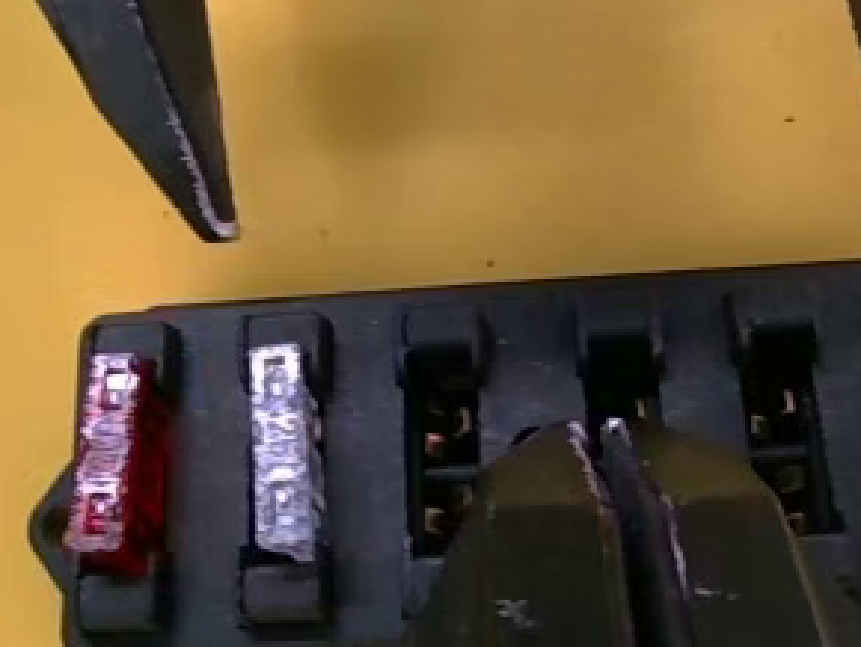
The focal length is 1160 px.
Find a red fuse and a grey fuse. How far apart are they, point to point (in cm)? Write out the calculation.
Red fuse: at (117, 523), depth ~ 9.8 cm
Grey fuse: at (289, 473), depth ~ 10.2 cm
Gap across the image ~ 1.4 cm
Depth gap = 10.2 - 9.8 = 0.4 cm
Total distance = sqrt(gap across the image**2 + depth gap**2) = sqrt(1.4**2 + 0.4**2) = 1.5 cm
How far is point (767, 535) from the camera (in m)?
0.075
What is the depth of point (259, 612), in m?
0.098
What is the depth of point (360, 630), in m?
0.100
